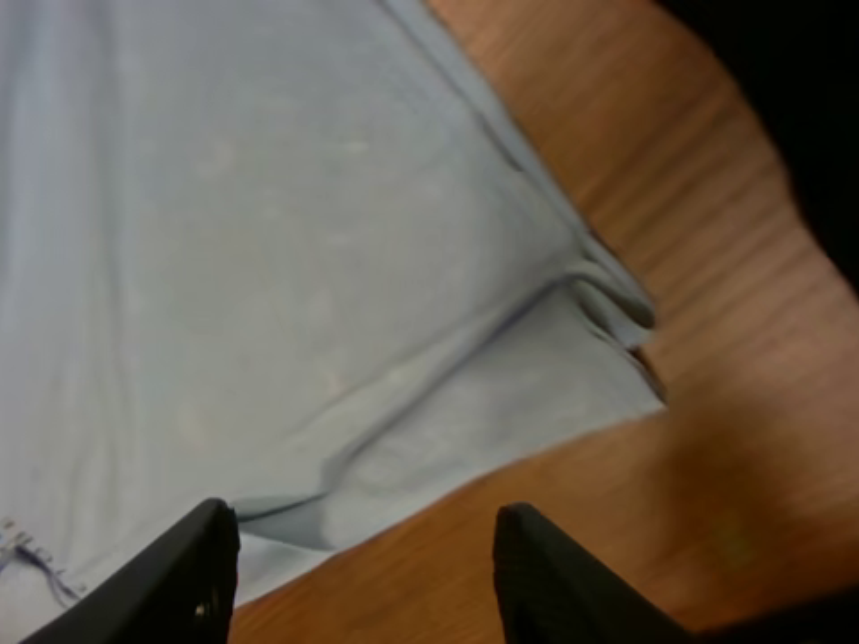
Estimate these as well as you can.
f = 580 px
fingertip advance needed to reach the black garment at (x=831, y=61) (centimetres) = 10.2
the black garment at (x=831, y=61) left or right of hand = right
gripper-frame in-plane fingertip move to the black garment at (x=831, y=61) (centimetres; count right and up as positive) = (12.8, 7.0)
